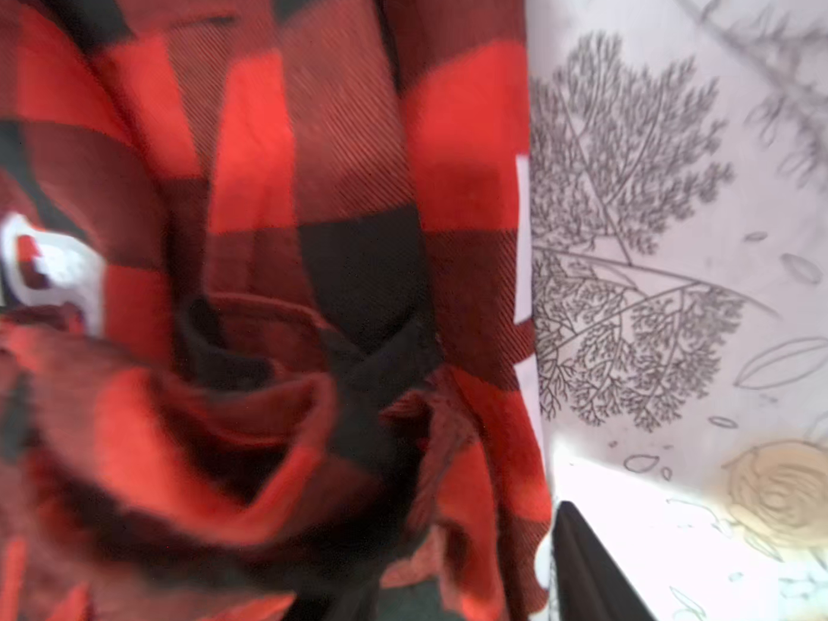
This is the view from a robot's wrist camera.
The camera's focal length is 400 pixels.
Relative move from jaws to the shirt at (273, 168)? I need it in centimetres.
Should be 4.4 cm to the left, 7.1 cm up and 3.6 cm forward.
